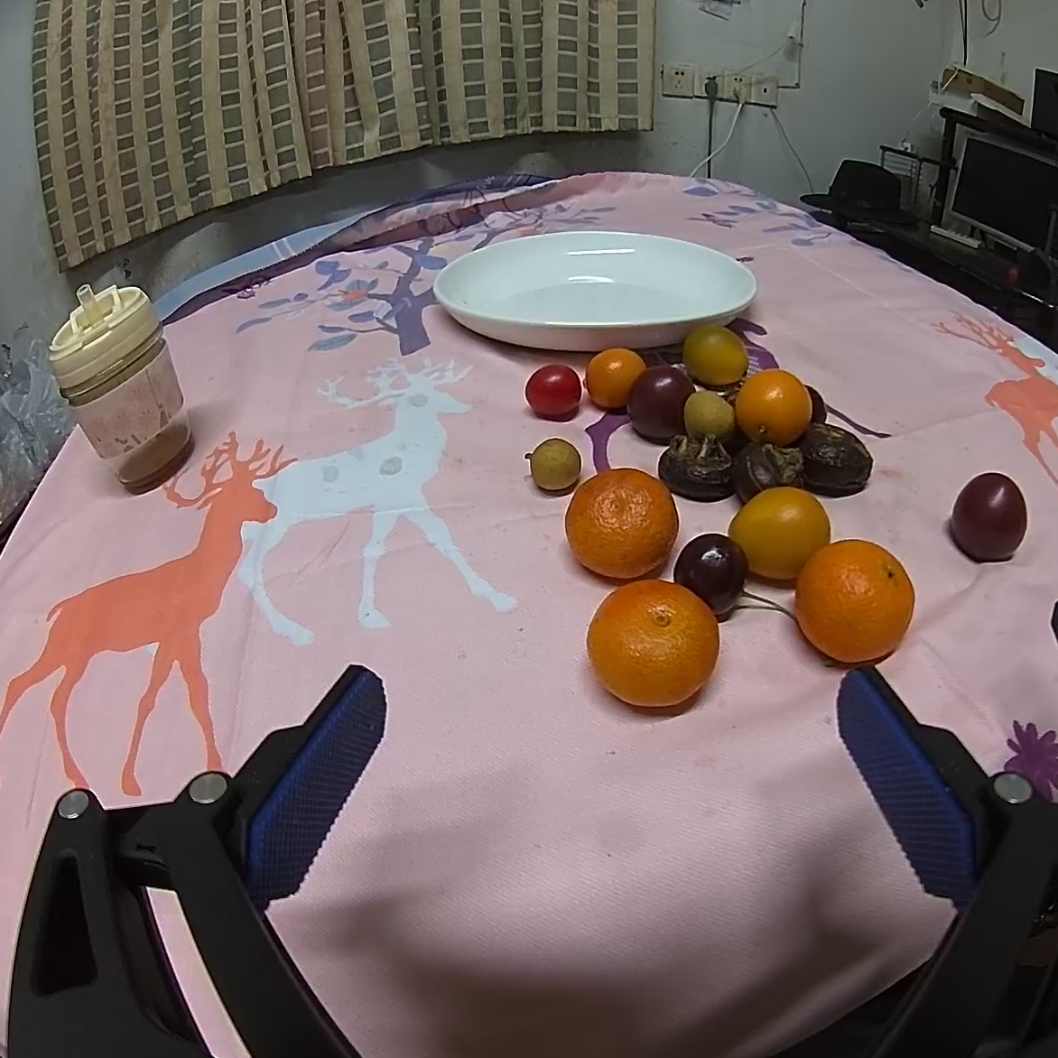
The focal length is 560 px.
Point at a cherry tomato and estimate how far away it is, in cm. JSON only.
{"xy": [552, 391], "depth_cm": 29.8}
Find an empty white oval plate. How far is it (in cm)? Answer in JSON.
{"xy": [596, 290], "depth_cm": 44.7}
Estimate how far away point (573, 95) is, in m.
0.895
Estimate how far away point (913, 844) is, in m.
0.069
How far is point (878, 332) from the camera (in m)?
0.404
